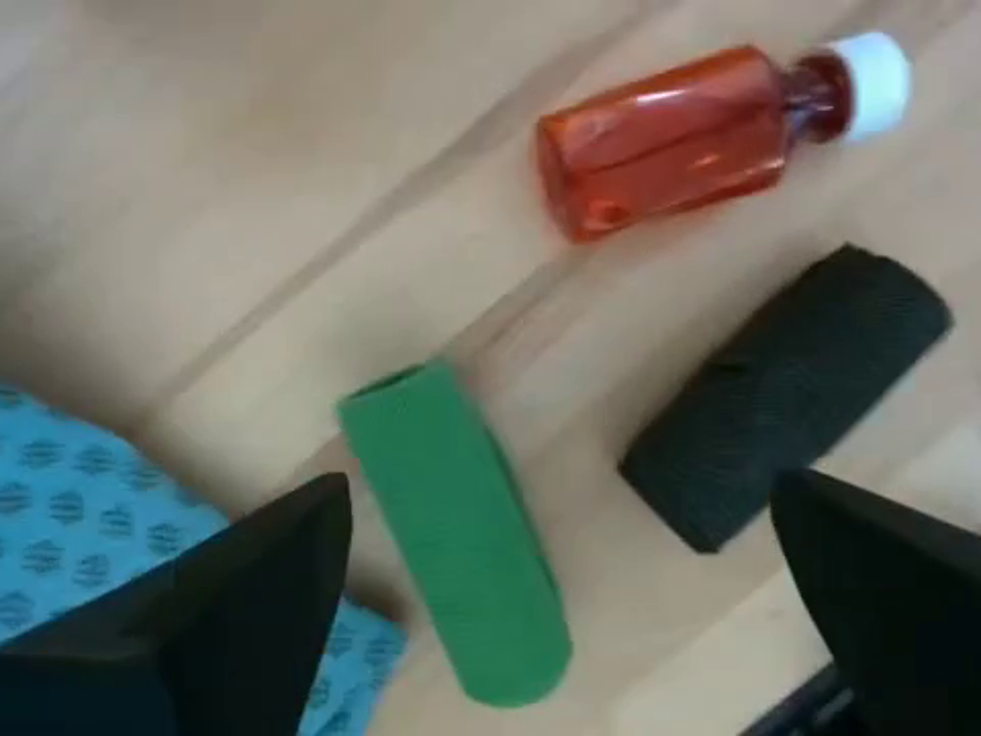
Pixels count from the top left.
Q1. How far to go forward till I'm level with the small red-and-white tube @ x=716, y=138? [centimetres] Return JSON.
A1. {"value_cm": 9.5}

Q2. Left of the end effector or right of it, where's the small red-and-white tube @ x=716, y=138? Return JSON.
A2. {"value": "right"}

